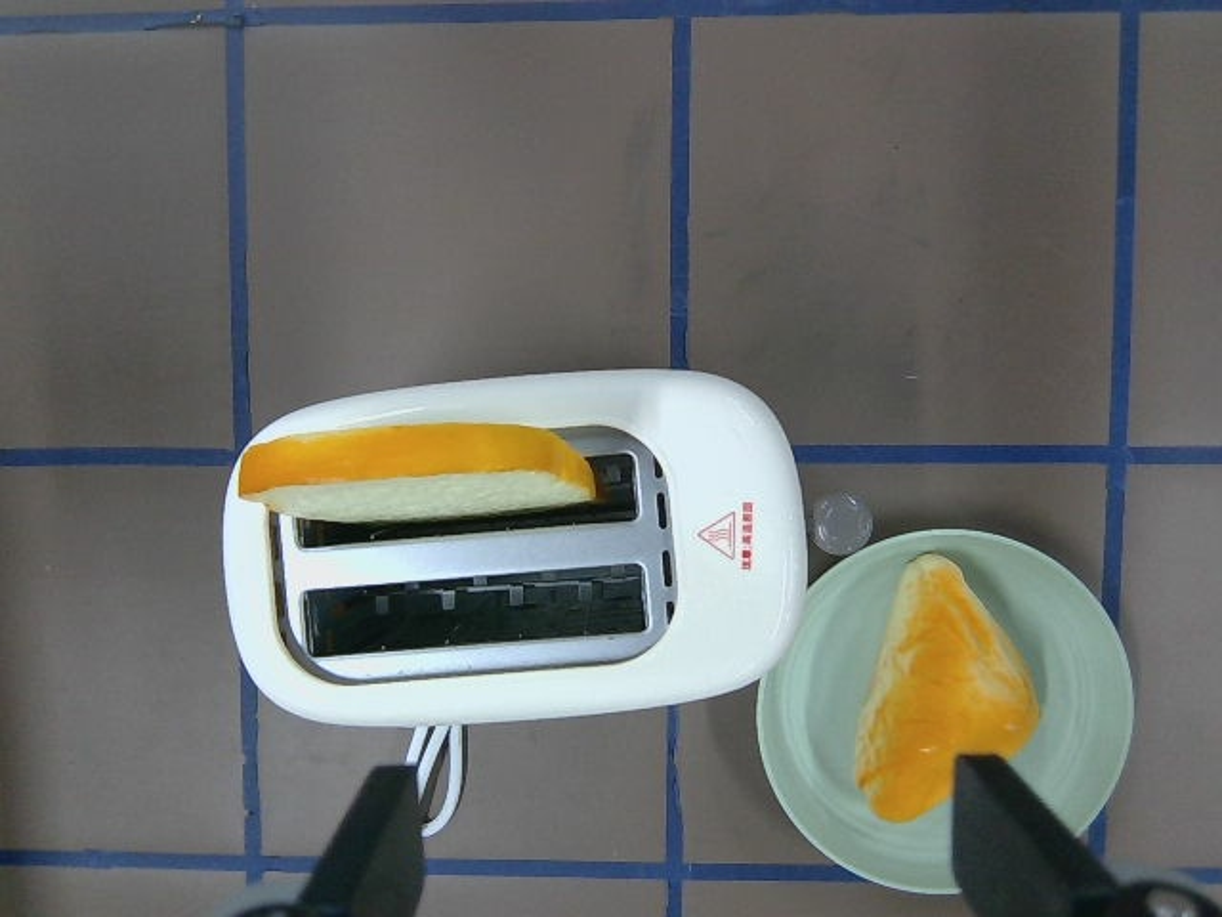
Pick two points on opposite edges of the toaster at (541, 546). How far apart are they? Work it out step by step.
Physical size ≈ 21.8 cm
Edge pixels: (226, 573), (802, 524)
Apparent size = √((802 - 226)² + (573 - 524)²) = 578 px
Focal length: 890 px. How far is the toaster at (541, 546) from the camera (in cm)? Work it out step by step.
Depth = focal length · physical size / apparent size = 890 · 21.8 / 578 = 33.6 cm
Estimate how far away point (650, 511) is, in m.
0.333
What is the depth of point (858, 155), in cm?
47.8
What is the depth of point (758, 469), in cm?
32.7
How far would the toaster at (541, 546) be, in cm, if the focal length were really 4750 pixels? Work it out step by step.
Depth = focal length · physical size / apparent size = 4750 · 21.8 / 578 = 179.2 cm
